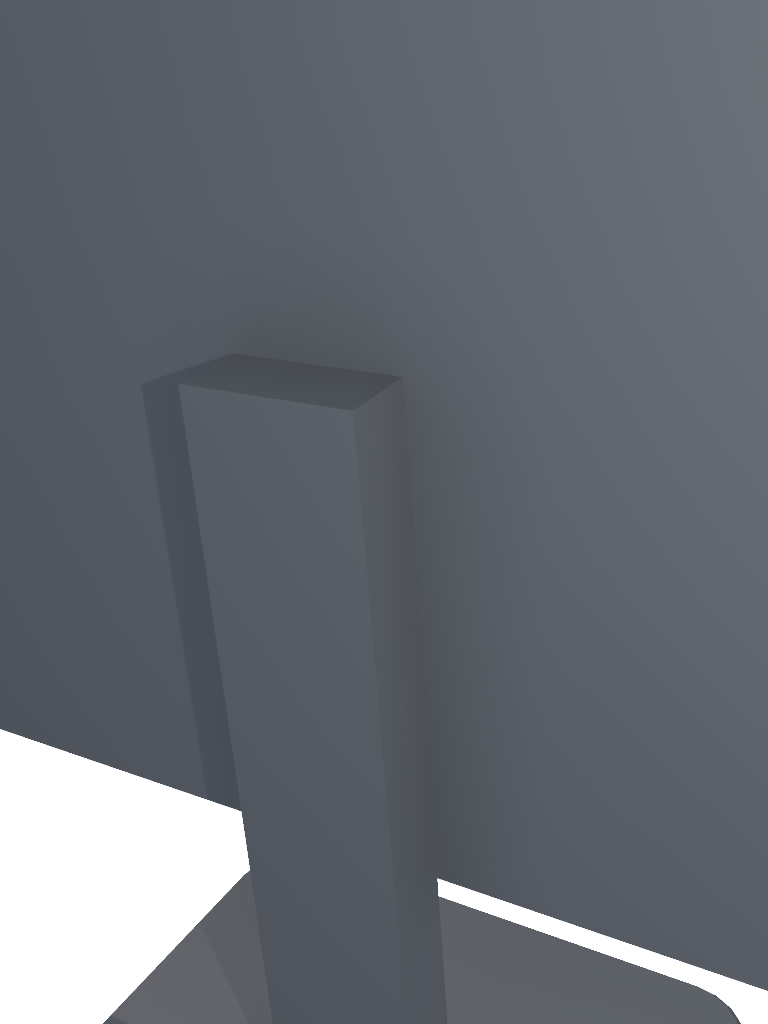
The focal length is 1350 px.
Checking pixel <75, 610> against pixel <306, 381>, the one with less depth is pixel <306, 381>.
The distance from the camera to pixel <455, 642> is 38 centimetres.
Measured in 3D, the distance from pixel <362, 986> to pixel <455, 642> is 13 centimetres.
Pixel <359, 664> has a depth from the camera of 37 centimetres.
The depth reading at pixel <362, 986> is 43 centimetres.
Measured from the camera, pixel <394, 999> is 42 centimetres away.
